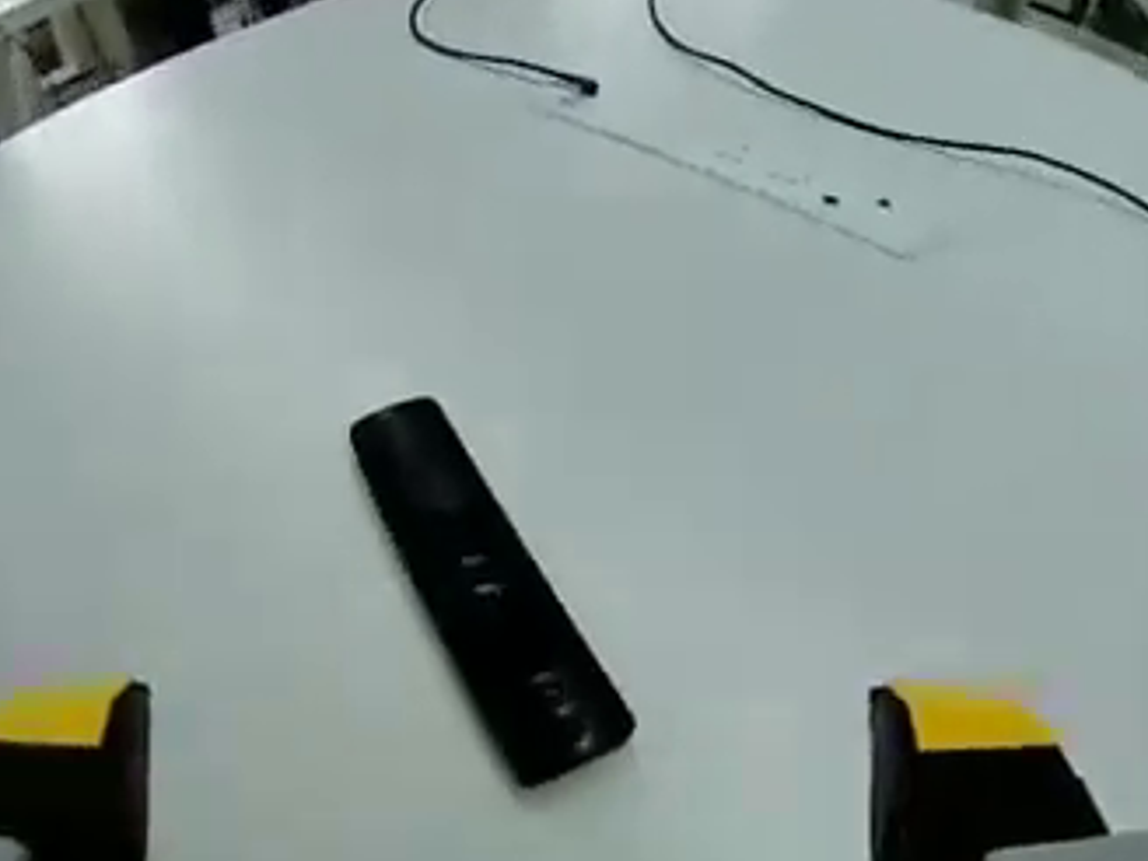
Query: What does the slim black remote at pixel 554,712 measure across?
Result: 3.6 cm
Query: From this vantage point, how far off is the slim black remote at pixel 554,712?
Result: 18.9 cm
